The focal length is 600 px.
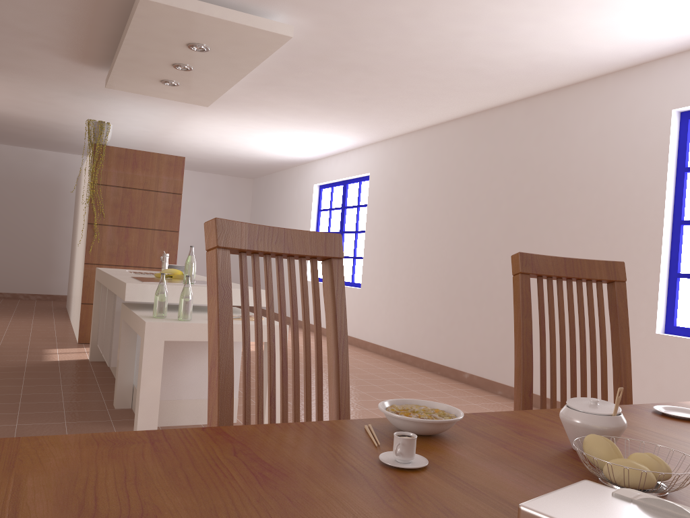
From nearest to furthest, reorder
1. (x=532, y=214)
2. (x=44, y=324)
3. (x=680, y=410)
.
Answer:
(x=680, y=410) < (x=532, y=214) < (x=44, y=324)

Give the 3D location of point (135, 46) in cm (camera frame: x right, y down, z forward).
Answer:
(-143, -144, 407)

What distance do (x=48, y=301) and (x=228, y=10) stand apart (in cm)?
790

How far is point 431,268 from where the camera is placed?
6057 millimetres

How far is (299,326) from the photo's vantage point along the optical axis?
898 cm

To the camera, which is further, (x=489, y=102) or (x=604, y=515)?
(x=489, y=102)

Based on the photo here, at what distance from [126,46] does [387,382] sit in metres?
3.32

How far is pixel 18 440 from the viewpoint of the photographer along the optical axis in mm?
761

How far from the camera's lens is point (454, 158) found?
5.85 m

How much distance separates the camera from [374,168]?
23.8 feet

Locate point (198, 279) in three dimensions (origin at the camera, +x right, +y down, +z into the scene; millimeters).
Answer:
(-1080, 151, 4402)

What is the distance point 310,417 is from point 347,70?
3.87 m

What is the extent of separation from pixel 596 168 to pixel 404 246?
8.41 ft

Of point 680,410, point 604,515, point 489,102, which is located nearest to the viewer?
point 604,515

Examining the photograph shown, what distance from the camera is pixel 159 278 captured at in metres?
3.94

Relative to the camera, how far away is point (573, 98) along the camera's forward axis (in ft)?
14.9

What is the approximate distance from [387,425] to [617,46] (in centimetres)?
362

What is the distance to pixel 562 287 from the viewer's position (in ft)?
5.16

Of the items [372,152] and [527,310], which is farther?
[372,152]

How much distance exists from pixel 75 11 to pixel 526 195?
141 inches

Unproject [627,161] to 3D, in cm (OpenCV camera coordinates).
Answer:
(193, -67, 409)

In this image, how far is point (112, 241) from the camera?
239 inches

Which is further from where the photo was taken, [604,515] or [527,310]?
[527,310]
